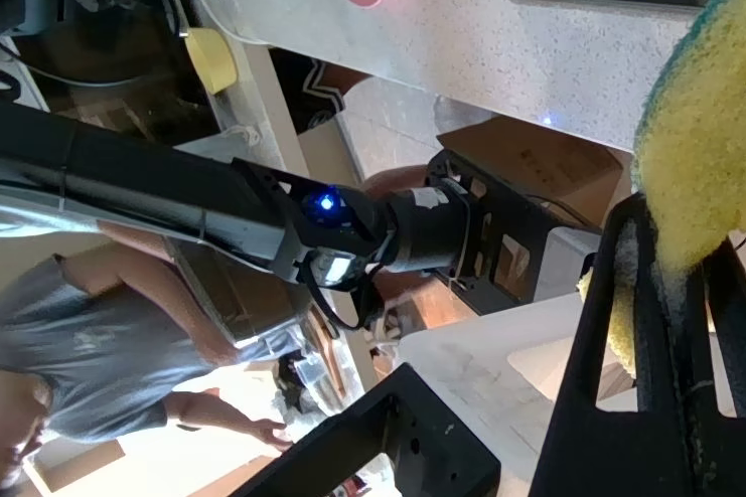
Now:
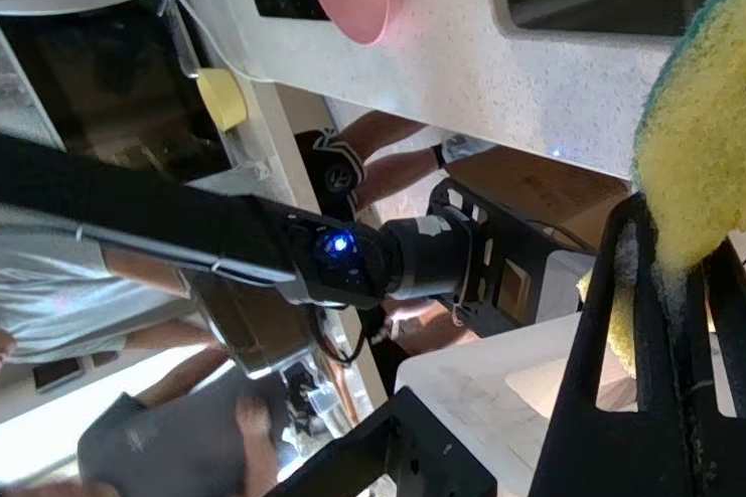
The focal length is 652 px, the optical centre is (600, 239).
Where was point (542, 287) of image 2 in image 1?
[541, 264]
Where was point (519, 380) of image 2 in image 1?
[522, 360]
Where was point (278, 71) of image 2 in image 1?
[271, 33]
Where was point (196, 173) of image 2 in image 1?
[183, 137]
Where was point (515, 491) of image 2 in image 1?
[519, 474]
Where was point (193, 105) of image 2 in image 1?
[181, 66]
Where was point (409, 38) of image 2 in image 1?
[411, 1]
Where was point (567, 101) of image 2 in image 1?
[576, 71]
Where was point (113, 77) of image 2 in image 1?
[98, 35]
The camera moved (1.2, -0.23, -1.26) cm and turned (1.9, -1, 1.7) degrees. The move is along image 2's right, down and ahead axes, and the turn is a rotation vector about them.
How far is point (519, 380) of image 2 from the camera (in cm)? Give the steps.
Match in image 1: (522, 360)
Lens distortion: small
Without the rotation = (522, 360) rotated by (-1.9, 1, -1.7) degrees = (537, 384)
Parallax in x = 537 - 519 = 18 px
Pixels from centre = 537 - 600 = -63 px
Depth = (focal length · move right - pixels from centre · move ahead) / parallax = (652 · 1.2 - (-63) · (-1.26)) / 18 = (782.4 - 79.38) / 18 = 703.02 / 18 = 39.1 cm
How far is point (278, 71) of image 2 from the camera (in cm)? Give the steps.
Match in image 1: (271, 33)
Lens distortion: small
Without the rotation = (271, 33) rotated by (-1.9, 1, -1.7) degrees = (283, 68)
Parallax in x = 283 - 278 = 5 px, too small to triangulate
Estimated depth ≈ 99.0 cm
